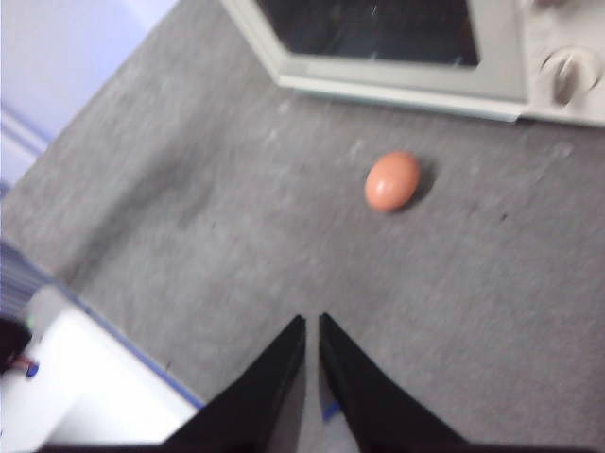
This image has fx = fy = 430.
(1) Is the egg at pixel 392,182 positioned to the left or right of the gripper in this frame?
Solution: right
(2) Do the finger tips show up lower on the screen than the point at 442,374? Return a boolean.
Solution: False
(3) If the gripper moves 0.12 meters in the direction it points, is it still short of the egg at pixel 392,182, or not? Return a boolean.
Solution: True
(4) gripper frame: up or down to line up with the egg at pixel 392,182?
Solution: Down
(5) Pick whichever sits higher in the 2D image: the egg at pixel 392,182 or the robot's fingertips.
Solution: The egg at pixel 392,182
